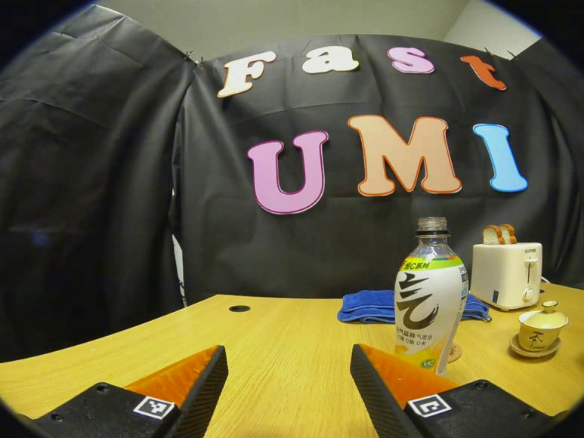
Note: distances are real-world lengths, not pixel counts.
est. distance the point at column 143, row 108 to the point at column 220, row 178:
445 mm
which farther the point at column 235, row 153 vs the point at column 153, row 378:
The point at column 235, row 153
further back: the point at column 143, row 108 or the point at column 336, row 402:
The point at column 143, row 108
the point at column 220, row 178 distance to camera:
815 mm
